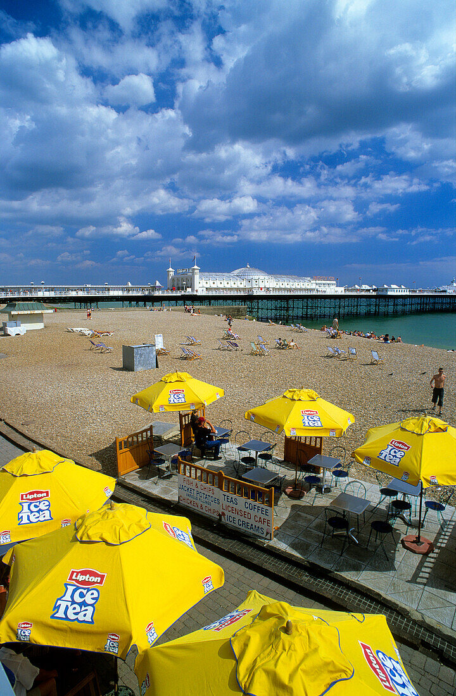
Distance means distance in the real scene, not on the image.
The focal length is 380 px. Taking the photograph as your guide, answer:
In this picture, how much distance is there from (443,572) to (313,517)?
173cm

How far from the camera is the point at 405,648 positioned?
142 inches

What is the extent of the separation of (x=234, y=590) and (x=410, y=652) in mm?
1827

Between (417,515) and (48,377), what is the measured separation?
44.0ft

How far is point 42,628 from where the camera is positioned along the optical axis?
8.45ft

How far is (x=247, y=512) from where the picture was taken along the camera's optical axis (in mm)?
5281

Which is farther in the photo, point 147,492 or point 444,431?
point 147,492

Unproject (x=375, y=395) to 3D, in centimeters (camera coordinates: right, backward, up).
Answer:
(492, -1260, -160)

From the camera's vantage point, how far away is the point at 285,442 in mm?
7480

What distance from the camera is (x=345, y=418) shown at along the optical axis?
20.4 feet

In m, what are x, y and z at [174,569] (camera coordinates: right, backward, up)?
(-0.42, -2.96, -1.74)

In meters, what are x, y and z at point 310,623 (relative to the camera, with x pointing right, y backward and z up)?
(0.43, -1.97, -1.44)

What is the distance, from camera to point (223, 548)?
503cm

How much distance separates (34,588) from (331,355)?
742 inches

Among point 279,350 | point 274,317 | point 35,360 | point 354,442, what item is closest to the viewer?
point 354,442

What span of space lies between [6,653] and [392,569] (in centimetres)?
403

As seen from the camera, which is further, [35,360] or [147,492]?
[35,360]

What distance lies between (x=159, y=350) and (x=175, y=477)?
12.4 metres

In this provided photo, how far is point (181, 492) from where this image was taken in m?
6.05

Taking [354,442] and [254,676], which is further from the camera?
[354,442]

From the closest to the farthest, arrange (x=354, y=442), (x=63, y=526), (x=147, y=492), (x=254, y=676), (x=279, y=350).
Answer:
(x=254, y=676)
(x=63, y=526)
(x=147, y=492)
(x=354, y=442)
(x=279, y=350)

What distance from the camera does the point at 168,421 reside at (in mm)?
10117

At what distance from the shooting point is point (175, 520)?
12.2 ft
